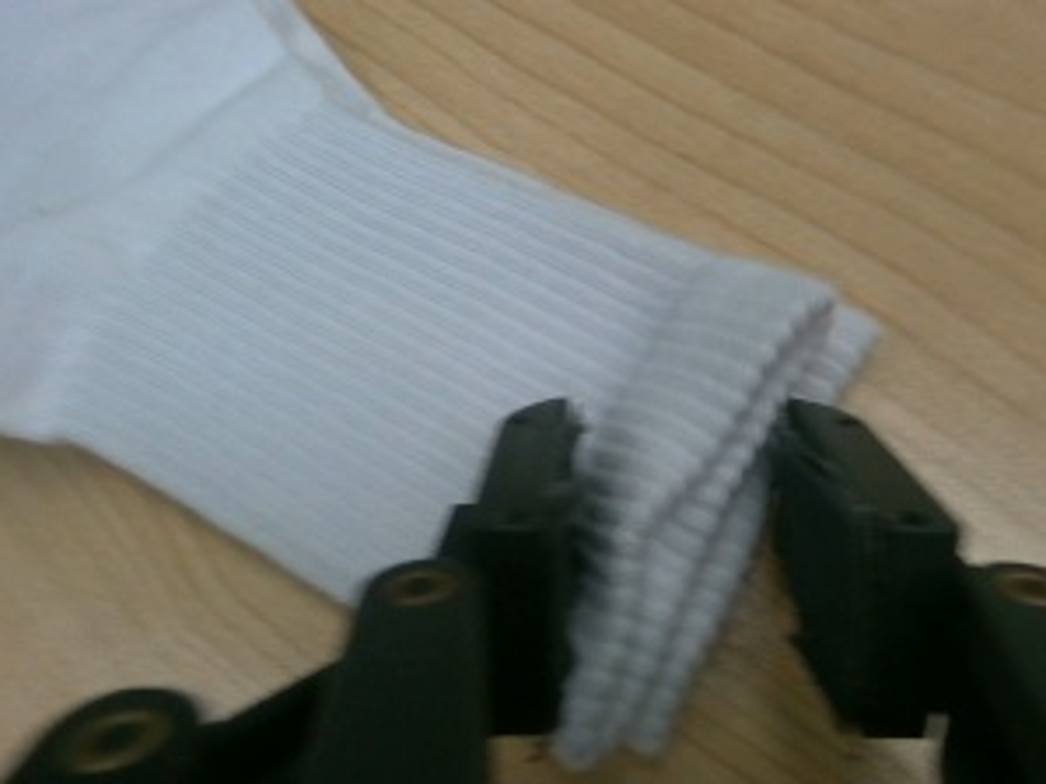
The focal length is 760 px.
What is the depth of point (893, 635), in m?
0.072
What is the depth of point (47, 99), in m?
0.147
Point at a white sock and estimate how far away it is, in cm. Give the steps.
Position in the image: (232, 288)
Opposite edges: (198, 508), (397, 126)
Apparent size = √((397 - 198)² + (508 - 126)²) = 431 px
Real size ≈ 7.3 cm
Distance from the camera = focal length × real size / apparent size = 760 × 7.3 / 431 = 12.9 cm
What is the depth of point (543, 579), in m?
0.072
